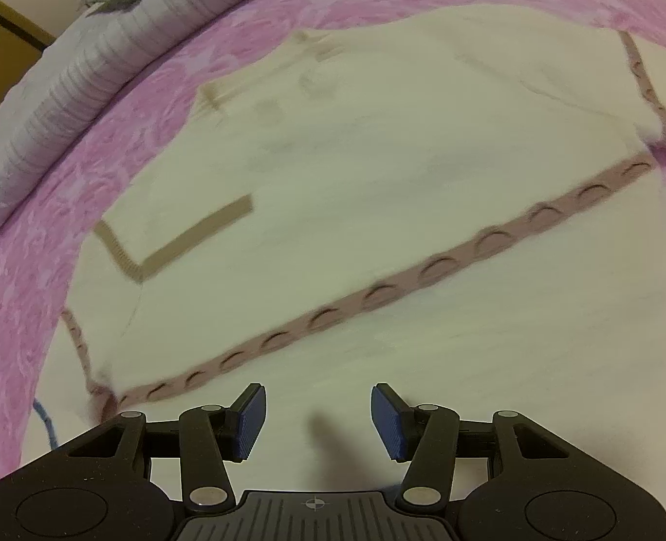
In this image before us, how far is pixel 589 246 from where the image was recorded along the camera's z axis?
181 mm

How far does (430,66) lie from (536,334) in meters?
0.234

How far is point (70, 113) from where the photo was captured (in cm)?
47.1

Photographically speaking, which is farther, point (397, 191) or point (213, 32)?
point (213, 32)

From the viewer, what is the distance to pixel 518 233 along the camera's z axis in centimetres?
19.9

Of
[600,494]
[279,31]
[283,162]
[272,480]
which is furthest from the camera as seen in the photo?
[279,31]

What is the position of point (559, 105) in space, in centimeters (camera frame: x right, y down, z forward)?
(17.4, -13.1, 21.7)

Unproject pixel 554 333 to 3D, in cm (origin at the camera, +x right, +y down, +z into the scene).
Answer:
(12.6, 3.3, 17.5)

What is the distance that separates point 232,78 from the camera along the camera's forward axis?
1.202ft

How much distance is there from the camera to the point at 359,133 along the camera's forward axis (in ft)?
0.900

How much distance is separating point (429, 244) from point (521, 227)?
6.0 centimetres

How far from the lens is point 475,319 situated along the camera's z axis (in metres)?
0.195

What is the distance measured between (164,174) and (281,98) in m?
0.148

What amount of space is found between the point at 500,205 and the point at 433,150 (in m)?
0.066

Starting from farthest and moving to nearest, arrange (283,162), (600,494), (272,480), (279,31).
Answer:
(279,31) → (283,162) → (272,480) → (600,494)

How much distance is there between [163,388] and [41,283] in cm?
37.5

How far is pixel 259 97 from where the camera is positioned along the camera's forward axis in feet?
1.104

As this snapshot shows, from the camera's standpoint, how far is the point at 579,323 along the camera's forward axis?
170 millimetres

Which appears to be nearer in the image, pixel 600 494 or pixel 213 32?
pixel 600 494

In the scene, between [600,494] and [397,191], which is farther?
[397,191]

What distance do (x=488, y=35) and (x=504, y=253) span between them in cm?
22.0

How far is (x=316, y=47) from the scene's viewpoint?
0.331m

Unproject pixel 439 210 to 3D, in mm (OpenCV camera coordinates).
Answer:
(70, -40, 228)
